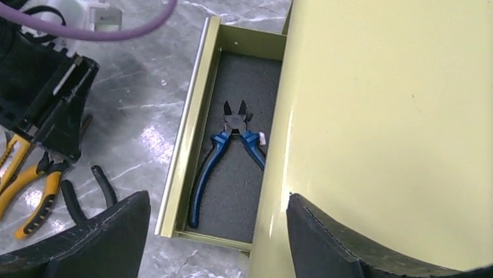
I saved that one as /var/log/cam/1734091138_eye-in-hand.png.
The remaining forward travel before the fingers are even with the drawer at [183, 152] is 0.137 m.
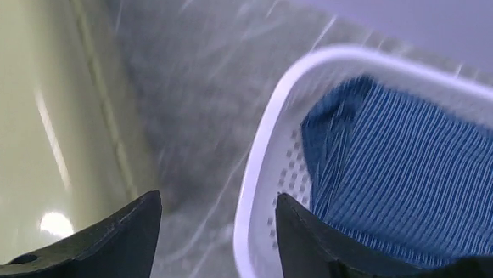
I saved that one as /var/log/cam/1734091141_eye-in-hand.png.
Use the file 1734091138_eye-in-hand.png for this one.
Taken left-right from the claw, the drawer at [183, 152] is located 0.040 m left.
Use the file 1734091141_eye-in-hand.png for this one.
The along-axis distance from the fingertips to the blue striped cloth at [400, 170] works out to 0.110 m.
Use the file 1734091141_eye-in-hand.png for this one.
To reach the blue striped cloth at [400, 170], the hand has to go right.
